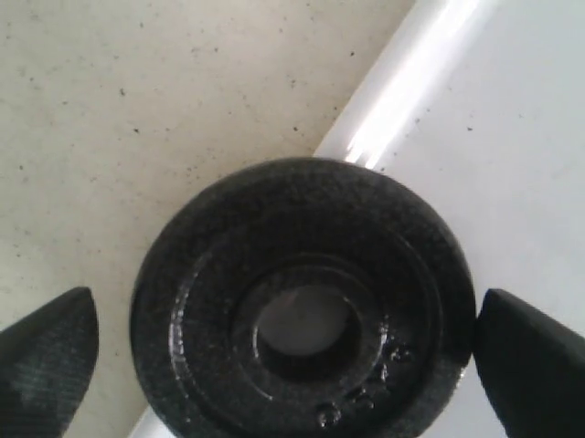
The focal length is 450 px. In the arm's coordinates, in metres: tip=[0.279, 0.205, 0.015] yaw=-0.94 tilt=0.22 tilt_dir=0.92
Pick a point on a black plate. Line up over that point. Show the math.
Black plate: at (302, 311)
Spot straight below the gripper: (289, 308)
Error right in the image: about 0.003 m
Error up in the image: about -0.002 m
Image right, in the arm's axes = (cos(yaw), sin(yaw)) = (cos(-0.94), sin(-0.94)) = (0.590, -0.808)
Image up, in the arm's axes = (-sin(yaw), cos(yaw)) = (0.808, 0.590)
Move = error right * image right + error up * image up = 0.003 * (0.590, -0.808) + (-0.002) * (0.808, 0.590) = (0.000, -0.004) m
Target = tip + move = (0.279, 0.205) + (0.000, -0.004) = (0.279, 0.201) m
Length of the move = sqrt(0.000^2 + (-0.004)^2) = 0.004 m
Lined up to begin with (within 0.02 m)? 0.004 < 0.02, so yes
